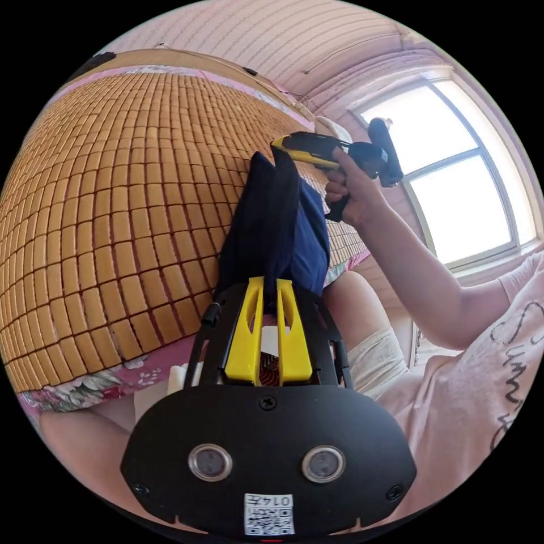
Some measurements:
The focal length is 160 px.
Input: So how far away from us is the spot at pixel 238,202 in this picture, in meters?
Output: approximately 0.250 meters
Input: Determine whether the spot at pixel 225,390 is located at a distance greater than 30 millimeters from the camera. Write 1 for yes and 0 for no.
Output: 1
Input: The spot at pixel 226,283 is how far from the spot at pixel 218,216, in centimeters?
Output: approximately 10.7 centimeters
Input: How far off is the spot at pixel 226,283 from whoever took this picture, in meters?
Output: approximately 0.196 meters
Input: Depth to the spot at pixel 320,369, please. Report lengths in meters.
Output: approximately 0.062 meters
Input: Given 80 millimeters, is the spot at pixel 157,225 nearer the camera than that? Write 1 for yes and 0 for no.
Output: 0
